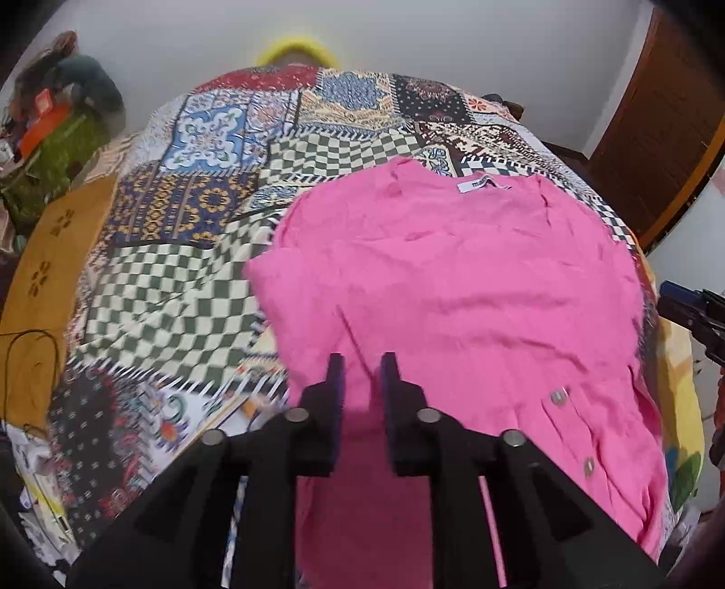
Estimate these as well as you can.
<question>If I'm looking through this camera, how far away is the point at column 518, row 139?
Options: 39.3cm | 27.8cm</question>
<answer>39.3cm</answer>
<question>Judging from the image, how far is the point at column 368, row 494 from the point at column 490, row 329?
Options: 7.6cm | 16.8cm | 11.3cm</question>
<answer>11.3cm</answer>
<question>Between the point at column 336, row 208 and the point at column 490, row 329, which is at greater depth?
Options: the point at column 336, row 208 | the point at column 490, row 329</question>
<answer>the point at column 336, row 208</answer>
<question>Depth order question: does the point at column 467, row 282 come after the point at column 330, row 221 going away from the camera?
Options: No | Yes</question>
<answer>No</answer>
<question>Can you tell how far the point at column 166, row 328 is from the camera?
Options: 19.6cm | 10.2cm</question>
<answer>19.6cm</answer>
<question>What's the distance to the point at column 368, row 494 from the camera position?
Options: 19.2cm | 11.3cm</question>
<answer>11.3cm</answer>
